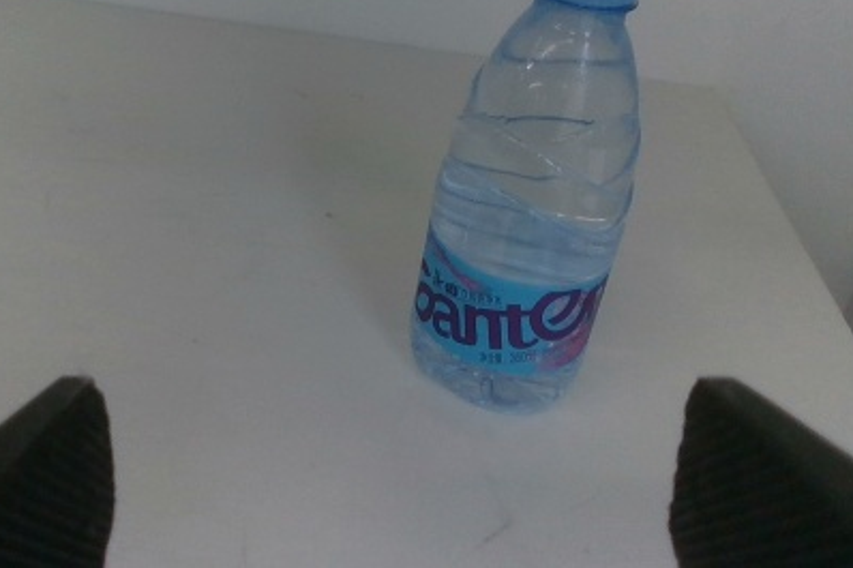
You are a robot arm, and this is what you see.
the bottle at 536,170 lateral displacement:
5.2 centimetres to the right.
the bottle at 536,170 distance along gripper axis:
18.2 centimetres.
